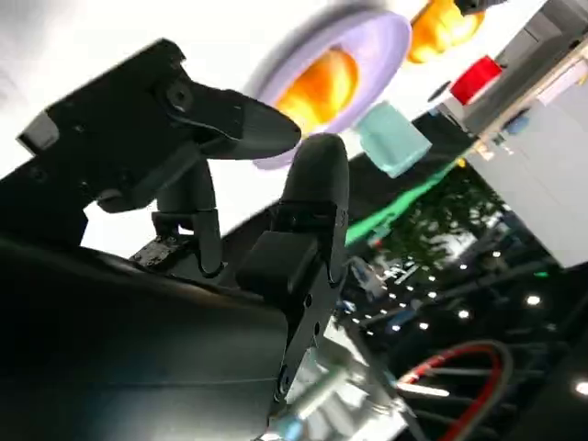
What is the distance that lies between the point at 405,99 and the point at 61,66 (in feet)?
1.806

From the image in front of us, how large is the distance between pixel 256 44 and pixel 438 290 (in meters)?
4.816

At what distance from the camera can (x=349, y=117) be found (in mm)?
437

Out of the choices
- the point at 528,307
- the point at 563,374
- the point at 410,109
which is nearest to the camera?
the point at 410,109

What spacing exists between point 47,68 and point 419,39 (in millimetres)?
344

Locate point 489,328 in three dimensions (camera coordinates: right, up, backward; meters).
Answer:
(2.464, -1.324, -4.515)

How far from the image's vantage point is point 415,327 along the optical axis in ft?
16.101

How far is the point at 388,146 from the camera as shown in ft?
1.710

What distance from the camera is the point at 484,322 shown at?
454.5 cm

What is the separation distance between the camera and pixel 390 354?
504.9 cm

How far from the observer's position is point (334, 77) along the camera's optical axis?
0.959 ft

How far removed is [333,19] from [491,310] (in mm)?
5019

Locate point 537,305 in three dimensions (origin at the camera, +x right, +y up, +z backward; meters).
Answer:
(2.854, -0.961, -4.191)

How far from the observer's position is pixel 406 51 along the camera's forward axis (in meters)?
0.356

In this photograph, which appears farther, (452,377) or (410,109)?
(452,377)

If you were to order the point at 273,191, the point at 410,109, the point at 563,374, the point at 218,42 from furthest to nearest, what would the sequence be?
the point at 563,374
the point at 410,109
the point at 273,191
the point at 218,42

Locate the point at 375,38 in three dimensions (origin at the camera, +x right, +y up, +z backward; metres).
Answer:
(0.076, 0.175, -0.335)

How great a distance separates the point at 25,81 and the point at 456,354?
17.153 feet

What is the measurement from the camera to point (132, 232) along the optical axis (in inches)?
14.67

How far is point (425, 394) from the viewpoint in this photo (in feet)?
14.646

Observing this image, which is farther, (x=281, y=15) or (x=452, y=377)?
(x=452, y=377)

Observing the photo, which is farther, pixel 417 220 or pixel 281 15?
pixel 417 220

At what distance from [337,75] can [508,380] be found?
15.422 ft
